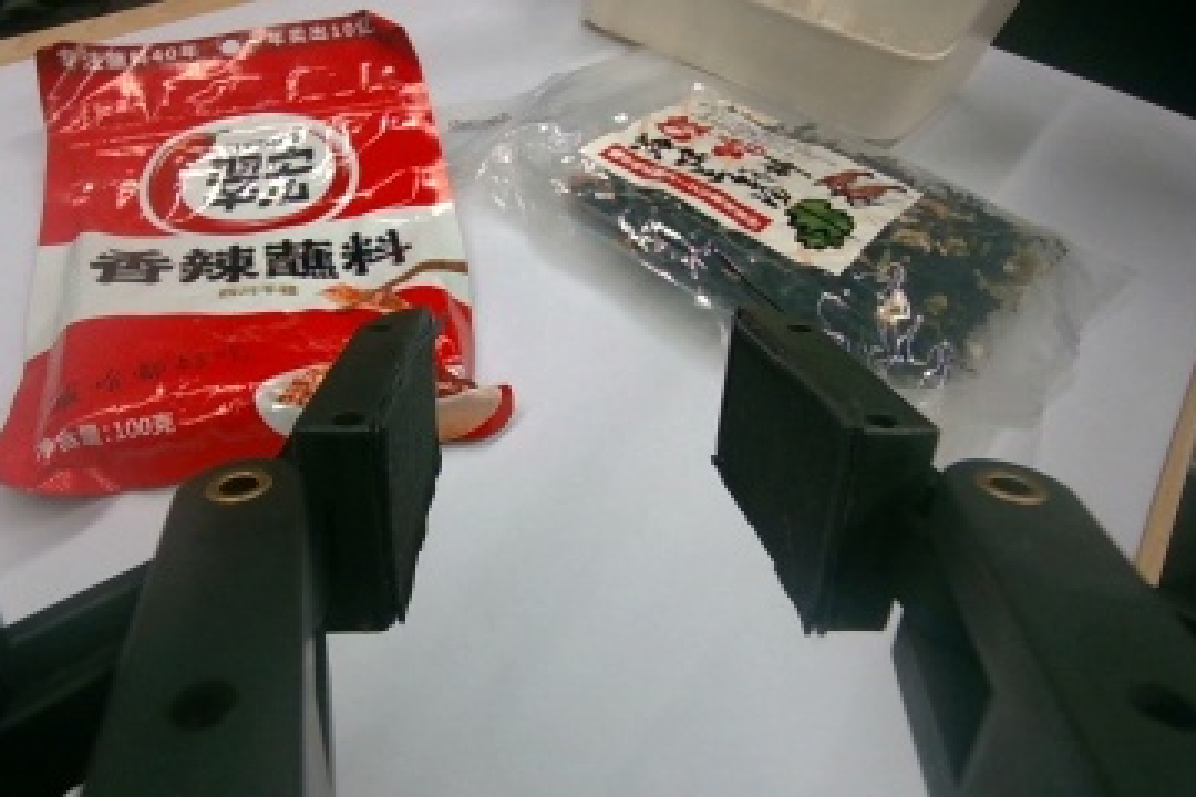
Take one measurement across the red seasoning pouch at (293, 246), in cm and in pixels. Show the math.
True size ≈ 15.4 cm
Edge pixels: (34, 273), (457, 230)
Apparent size = √((457 - 34)² + (273 - 230)²) = 425 px
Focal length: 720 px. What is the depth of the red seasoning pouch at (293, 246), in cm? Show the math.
Depth = focal length · true size / apparent size = 720 · 15.4 / 425 = 26.1 cm
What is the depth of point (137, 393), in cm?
20.6
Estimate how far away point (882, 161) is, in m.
0.342
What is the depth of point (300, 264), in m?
0.268
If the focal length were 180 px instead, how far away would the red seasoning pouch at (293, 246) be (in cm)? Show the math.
Depth = focal length · true size / apparent size = 180 · 15.4 / 425 = 6.5 cm
